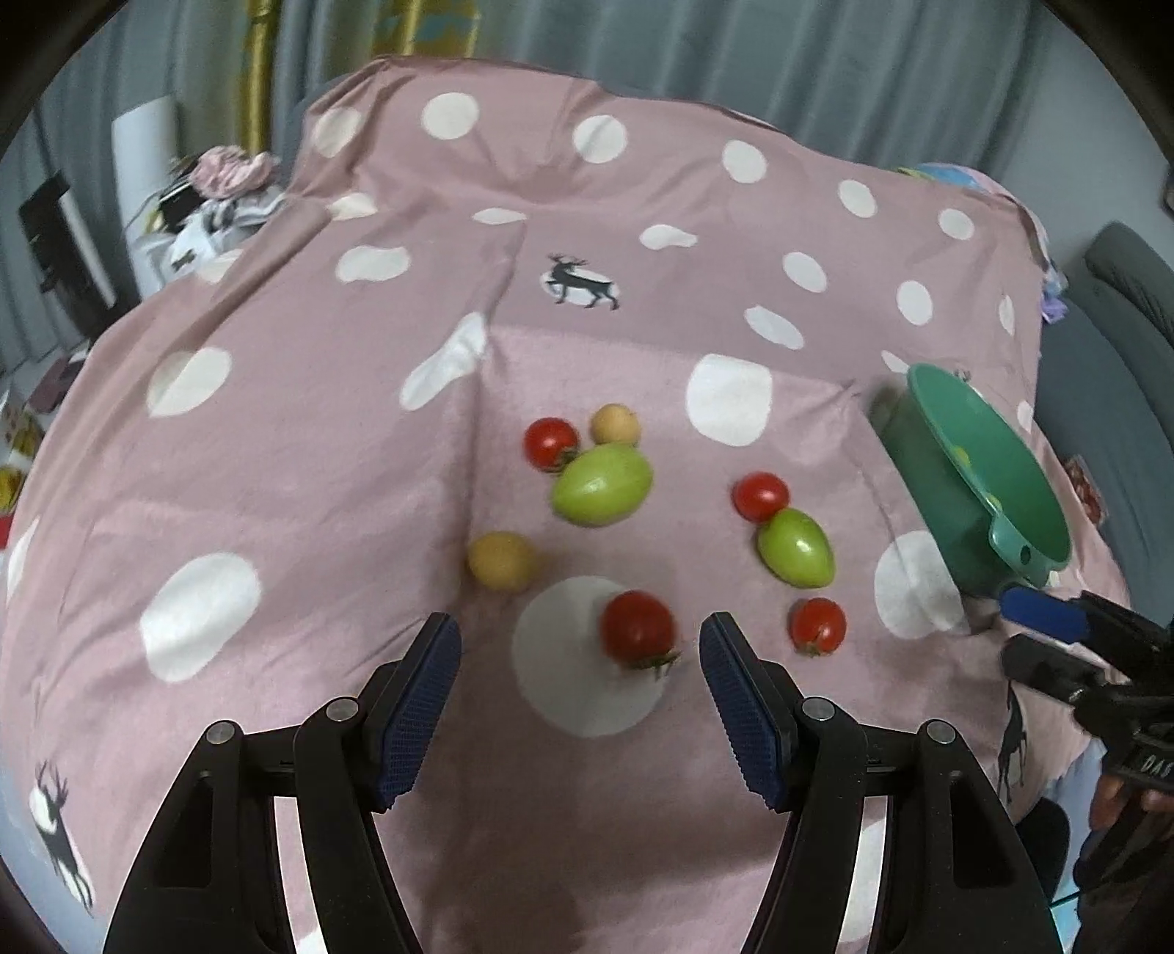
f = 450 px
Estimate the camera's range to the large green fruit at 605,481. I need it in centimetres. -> 19.9
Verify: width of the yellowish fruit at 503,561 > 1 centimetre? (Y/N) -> Y
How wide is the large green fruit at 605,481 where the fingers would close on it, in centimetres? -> 4.7
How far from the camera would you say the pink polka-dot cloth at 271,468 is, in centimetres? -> 19.5
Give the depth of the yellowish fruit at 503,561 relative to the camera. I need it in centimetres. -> 17.4
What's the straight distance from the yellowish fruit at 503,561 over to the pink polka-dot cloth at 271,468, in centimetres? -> 14.0
